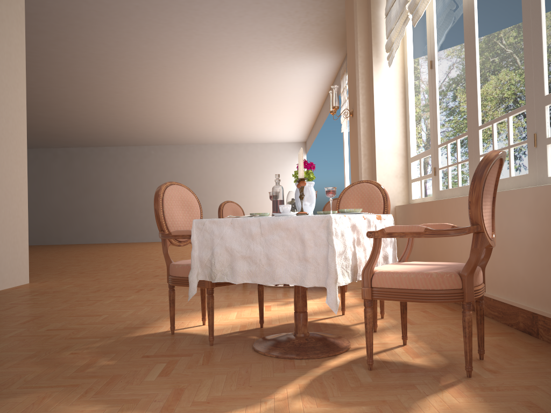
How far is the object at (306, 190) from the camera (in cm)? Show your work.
Opposite edges: (304, 158), (305, 211)
Real size ≈ 27.5 cm
Size in the image = √((305 − 304)² + (211 − 158)²) = 53 px
Focal length ≈ 480 px
Distance = focal length × real size / size in the image = 480 × 27.5 / 53 = 249.1 cm
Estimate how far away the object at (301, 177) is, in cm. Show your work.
Opposite edges: (301, 148), (301, 212)
Real size ≈ 31.0 cm
Size in the image = 212 − 148 = 64 px
Distance = focal length × real size / size in the image = 480 × 31.0 / 64 = 232.5 cm
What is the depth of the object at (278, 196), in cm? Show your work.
Opposite edges: (276, 174), (278, 213)
Real size ≈ 20.5 cm
Size in the image = √((278 − 276)² + (213 − 174)²) = 39 px
Distance = focal length × real size / size in the image = 480 × 20.5 / 39 = 252.3 cm
